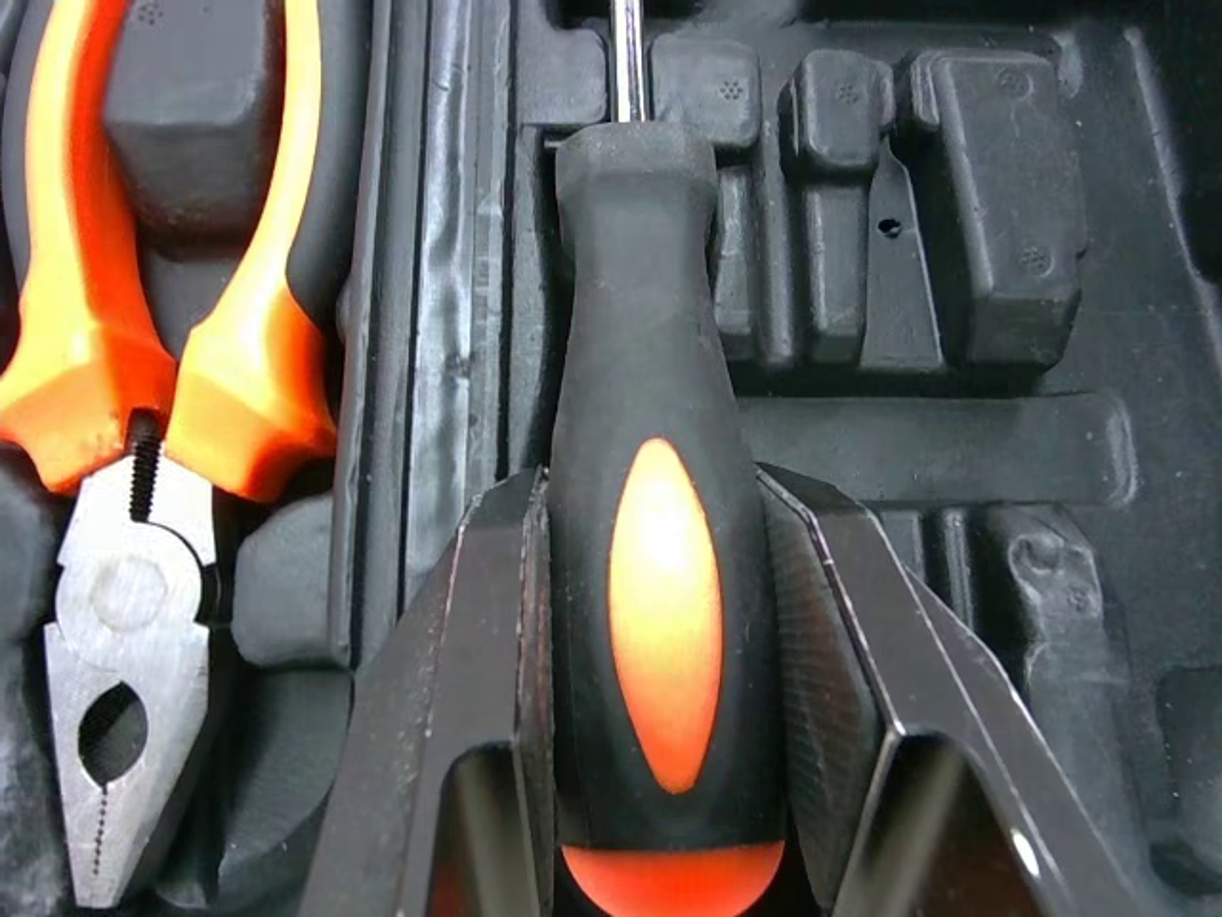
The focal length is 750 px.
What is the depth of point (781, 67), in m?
0.131
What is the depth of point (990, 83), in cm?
11.8
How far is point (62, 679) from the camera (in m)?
0.095
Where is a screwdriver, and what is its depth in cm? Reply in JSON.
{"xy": [640, 308], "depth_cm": 8.8}
